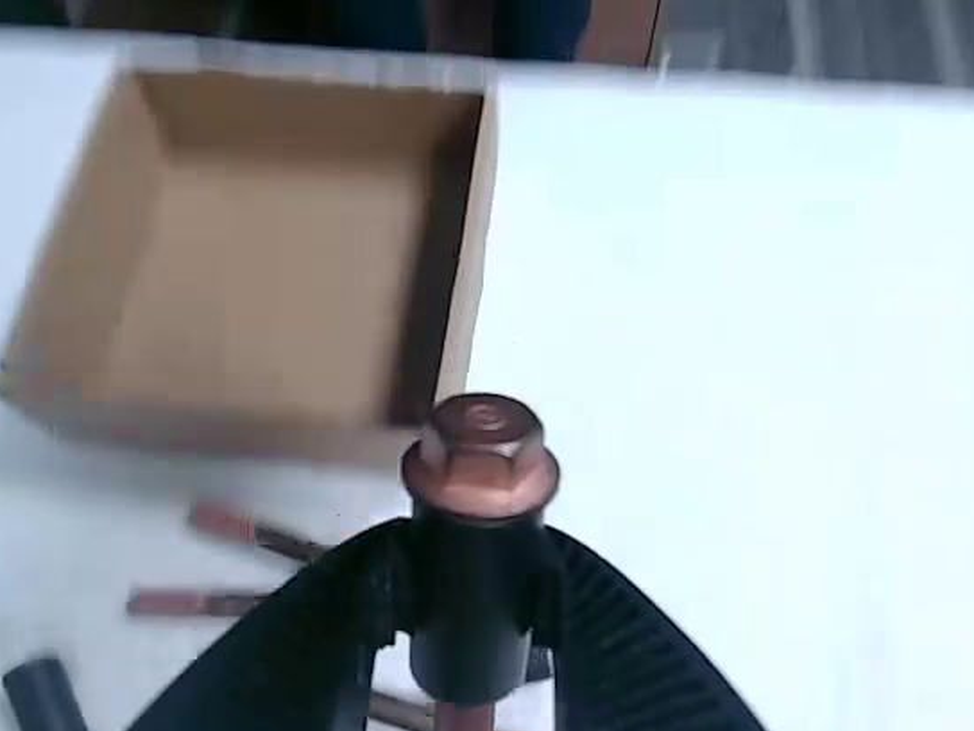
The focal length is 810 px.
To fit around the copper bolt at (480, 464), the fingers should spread 23mm.
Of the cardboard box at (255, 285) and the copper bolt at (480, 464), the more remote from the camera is the cardboard box.
